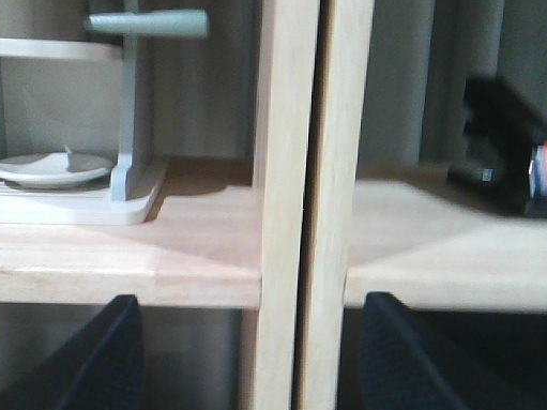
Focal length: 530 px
Measured from the camera, point (x=241, y=251) is 11.8 inches away.
Of point (x=169, y=289) and the stapler at (x=523, y=167), the one sitting further away is the stapler at (x=523, y=167).
Depth-wise, of the dish at (x=43, y=171) and point (x=464, y=376), the nearer is point (x=464, y=376).
The camera is separated from point (x=519, y=41) by 25.1 inches.
The z-distance from the camera to point (x=324, y=64) is 9.6 inches.
The distance separating the stapler at (x=523, y=167) and the dish at (x=43, y=171) is roughly 13.6 inches.
In camera coordinates, point (x=285, y=388) has a depth of 11.1 inches.
Point (x=274, y=378) lies at roughly 11.0 inches from the camera.
